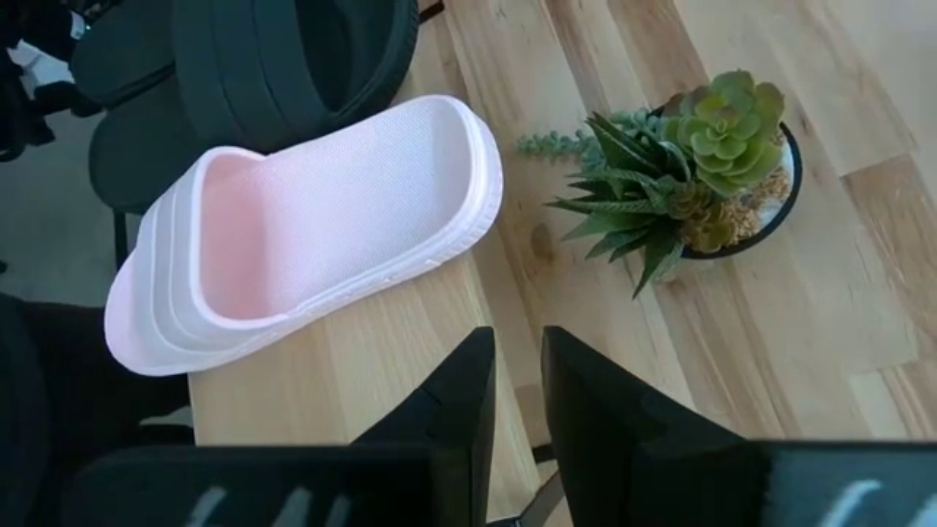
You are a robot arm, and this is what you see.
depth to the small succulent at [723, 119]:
26.5 cm
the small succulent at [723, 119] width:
5.8 cm
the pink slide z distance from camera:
24.8 cm
